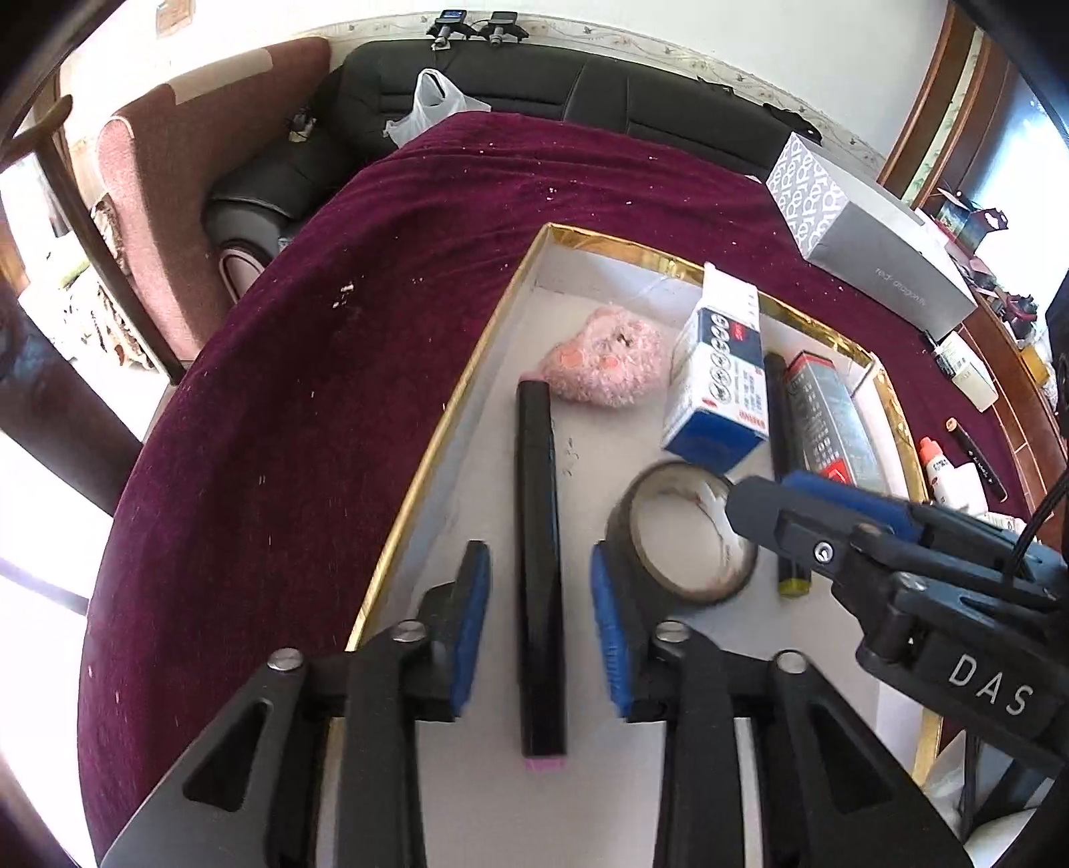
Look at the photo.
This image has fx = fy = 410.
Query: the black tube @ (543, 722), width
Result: 1.3cm.
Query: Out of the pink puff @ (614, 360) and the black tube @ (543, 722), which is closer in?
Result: The black tube.
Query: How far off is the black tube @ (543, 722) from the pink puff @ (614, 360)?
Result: 12.9cm.
